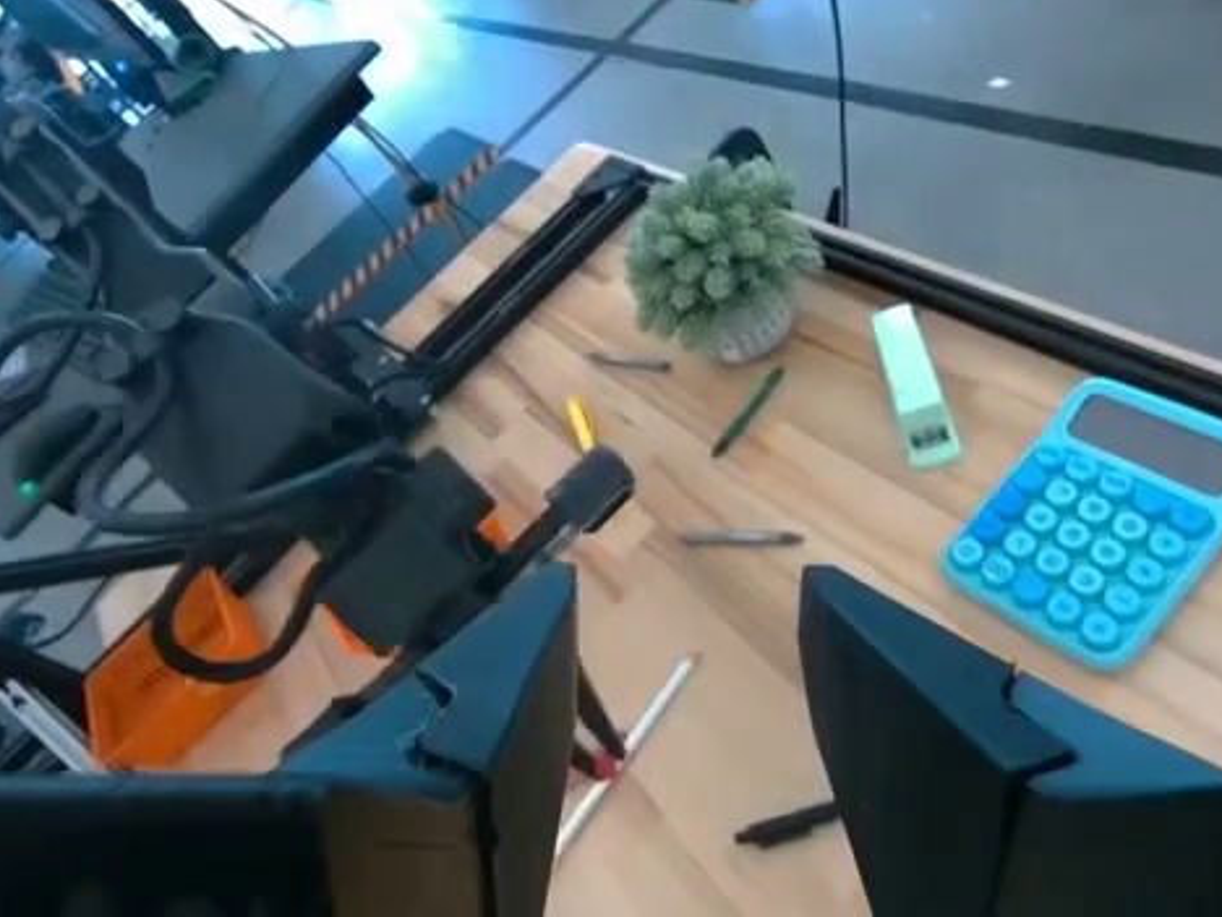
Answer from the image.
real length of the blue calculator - 16 centimetres
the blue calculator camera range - 46 centimetres
